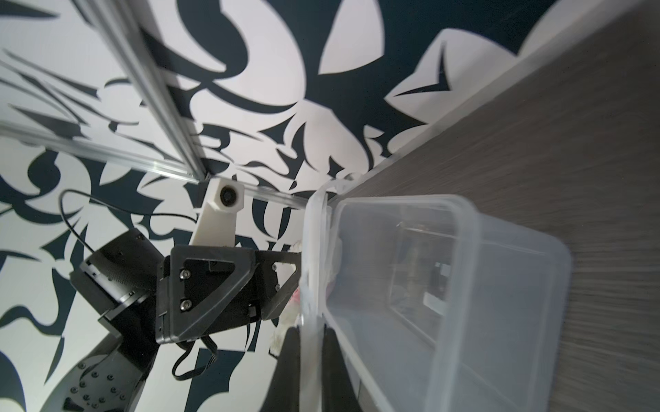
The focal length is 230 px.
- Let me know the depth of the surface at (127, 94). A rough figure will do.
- 41 cm
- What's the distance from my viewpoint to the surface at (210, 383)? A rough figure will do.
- 67 cm
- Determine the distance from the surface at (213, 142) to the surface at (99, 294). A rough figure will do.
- 39 cm
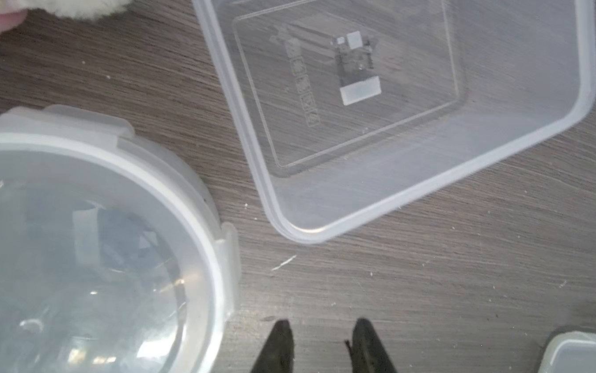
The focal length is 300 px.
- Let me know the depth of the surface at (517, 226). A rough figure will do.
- 30 cm
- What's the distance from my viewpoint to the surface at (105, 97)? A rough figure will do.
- 20 cm
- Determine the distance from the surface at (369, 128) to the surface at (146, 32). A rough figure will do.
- 17 cm
